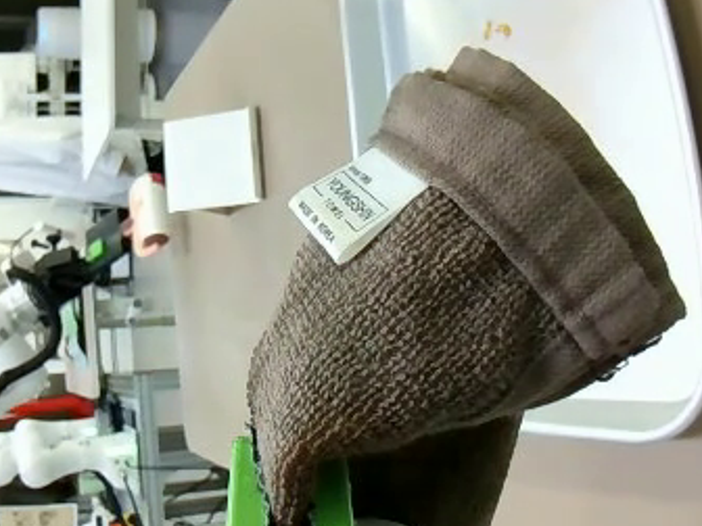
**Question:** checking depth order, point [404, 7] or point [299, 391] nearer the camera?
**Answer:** point [299, 391]

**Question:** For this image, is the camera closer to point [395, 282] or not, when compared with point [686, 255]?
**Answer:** yes

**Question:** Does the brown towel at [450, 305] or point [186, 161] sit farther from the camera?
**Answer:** point [186, 161]

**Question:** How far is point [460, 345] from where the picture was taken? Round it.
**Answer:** 12 centimeters

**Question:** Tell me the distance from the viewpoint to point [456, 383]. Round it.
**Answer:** 13 centimeters

